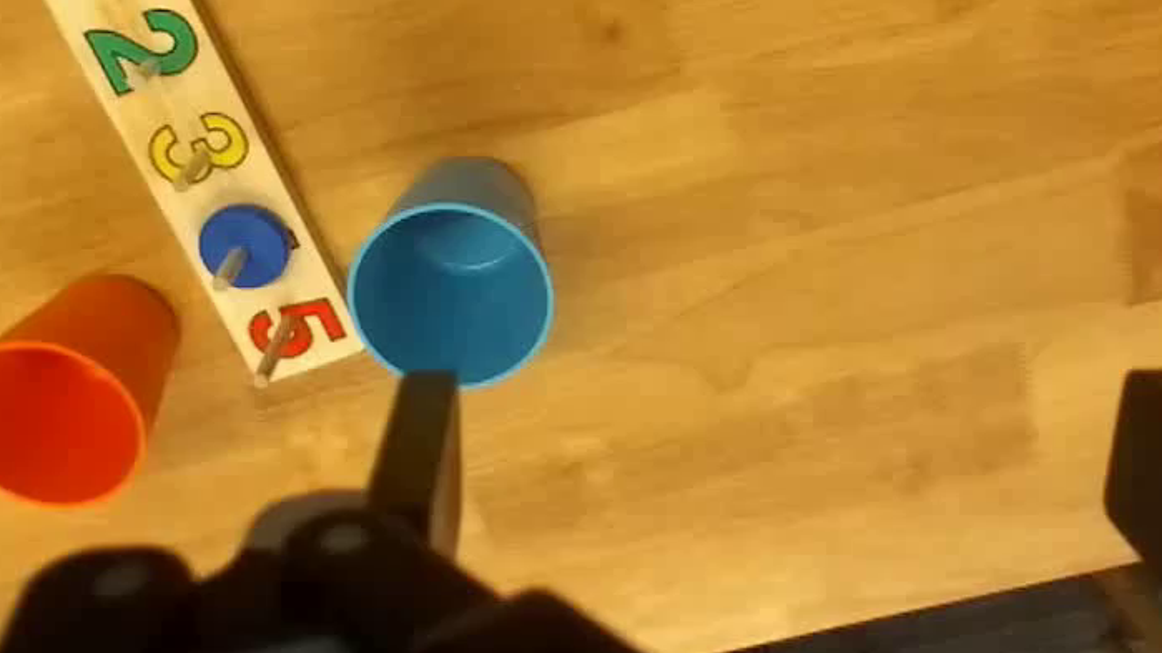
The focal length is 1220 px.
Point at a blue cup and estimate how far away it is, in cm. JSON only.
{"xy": [451, 278], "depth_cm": 53.6}
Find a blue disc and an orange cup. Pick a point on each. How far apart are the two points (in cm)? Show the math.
Blue disc: pixel (245, 228), depth ≈ 51.1 cm
Orange cup: pixel (52, 402), depth ≈ 53.2 cm
Offset in the image plane ≈ 11.7 cm
Depth offset = 53.2 - 51.1 = 2.1 cm
Total distance = √(offset in the image plane² + depth offset²) = √(11.7² + 2.1²) = 11.9 cm
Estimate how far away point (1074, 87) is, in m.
0.506
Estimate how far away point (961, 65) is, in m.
0.502
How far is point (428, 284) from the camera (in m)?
0.524
